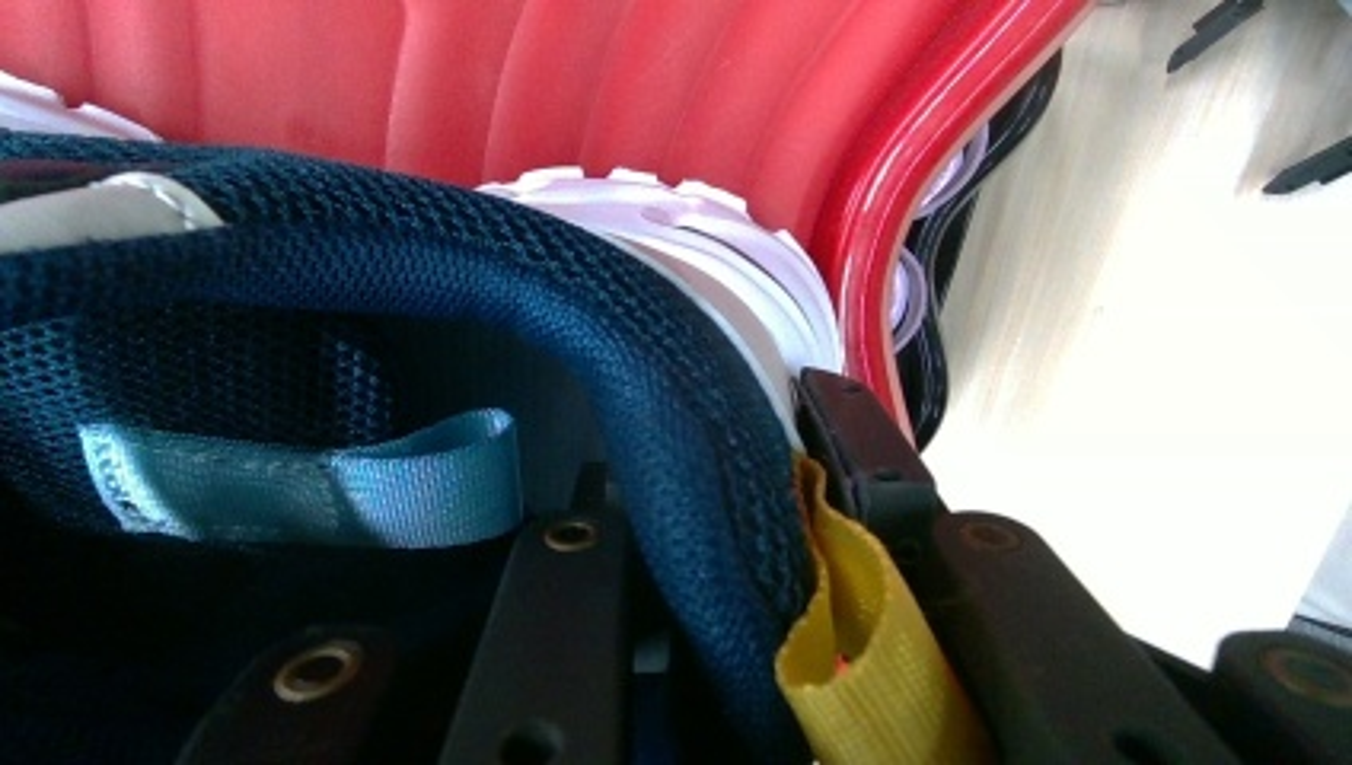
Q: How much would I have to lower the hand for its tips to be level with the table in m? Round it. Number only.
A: 0.37
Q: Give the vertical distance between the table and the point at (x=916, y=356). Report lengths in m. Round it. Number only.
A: 0.11
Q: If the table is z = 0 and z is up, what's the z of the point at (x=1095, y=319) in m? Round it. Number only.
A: 0.00
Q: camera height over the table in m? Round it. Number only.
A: 0.47
